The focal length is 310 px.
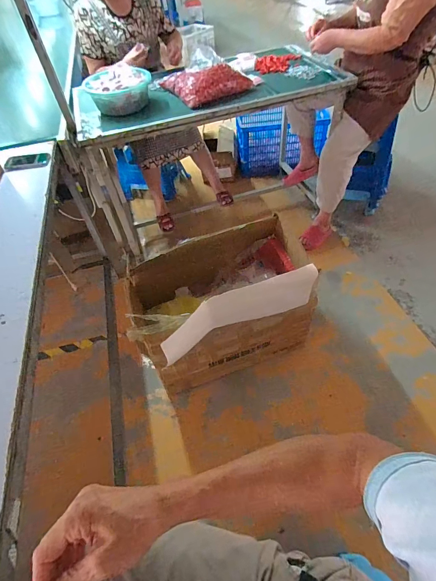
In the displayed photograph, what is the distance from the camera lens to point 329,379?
51.73 inches

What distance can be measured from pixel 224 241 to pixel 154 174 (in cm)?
80.7

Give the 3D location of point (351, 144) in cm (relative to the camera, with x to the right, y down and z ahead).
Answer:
(67.1, -73.4, 157.3)

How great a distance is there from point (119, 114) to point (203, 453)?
1442mm

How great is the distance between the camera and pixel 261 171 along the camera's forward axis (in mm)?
2361

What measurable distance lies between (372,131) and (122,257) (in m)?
1.50

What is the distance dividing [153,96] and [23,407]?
1.39 meters

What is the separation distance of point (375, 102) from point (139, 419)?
1766 mm

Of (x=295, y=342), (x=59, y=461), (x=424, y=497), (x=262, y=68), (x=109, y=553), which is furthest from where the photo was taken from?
(x=262, y=68)

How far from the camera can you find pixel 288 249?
4.083ft

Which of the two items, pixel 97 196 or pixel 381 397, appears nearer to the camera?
pixel 381 397

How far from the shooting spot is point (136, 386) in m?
1.32

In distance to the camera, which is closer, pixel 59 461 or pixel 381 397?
pixel 59 461

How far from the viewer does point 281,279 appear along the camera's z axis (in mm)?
970

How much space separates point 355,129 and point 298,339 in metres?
1.08

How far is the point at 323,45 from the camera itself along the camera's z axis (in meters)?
1.45

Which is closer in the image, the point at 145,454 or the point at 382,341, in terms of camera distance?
the point at 145,454

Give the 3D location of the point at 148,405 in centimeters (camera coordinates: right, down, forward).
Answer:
(-28.8, 47.6, 129.4)

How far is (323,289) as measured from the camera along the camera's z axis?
161.6cm

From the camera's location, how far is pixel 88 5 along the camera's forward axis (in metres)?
1.53

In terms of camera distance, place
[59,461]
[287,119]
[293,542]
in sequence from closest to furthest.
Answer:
[293,542] < [59,461] < [287,119]

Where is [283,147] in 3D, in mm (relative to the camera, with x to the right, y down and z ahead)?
(463, -1008, 2207)

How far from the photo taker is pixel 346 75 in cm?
140.8
